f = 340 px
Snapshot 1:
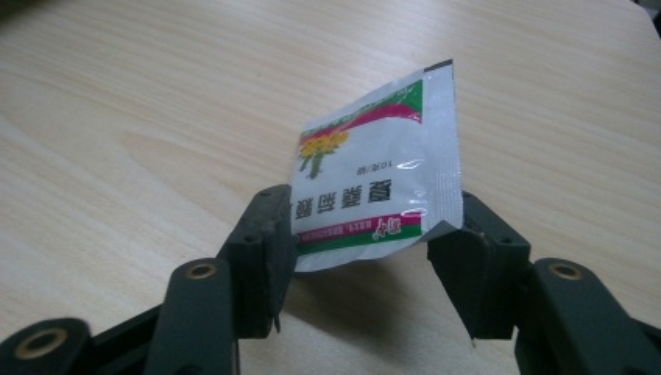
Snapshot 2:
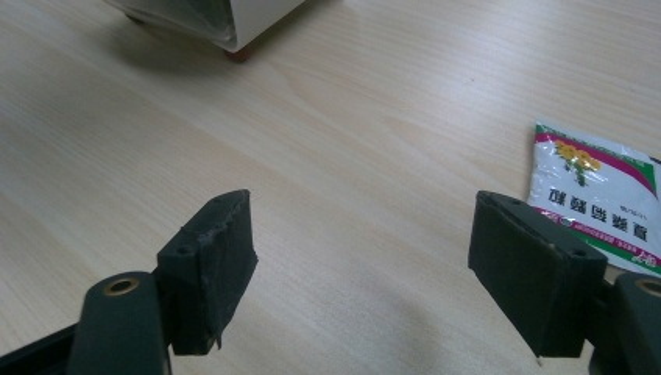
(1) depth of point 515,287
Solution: 0.077 meters
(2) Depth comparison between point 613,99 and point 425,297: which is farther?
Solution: Point 613,99
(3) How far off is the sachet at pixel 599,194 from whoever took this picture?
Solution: 0.152 meters
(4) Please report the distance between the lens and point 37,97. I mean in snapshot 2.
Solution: 0.191 meters
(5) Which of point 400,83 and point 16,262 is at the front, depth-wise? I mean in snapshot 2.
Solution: Point 16,262
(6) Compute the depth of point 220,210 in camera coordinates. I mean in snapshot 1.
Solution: 0.128 meters
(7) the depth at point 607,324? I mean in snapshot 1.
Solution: 0.052 meters
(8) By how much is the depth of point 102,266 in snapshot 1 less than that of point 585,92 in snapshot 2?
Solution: 0.099 meters
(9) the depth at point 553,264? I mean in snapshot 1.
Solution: 0.066 meters
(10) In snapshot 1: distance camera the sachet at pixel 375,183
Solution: 0.101 meters
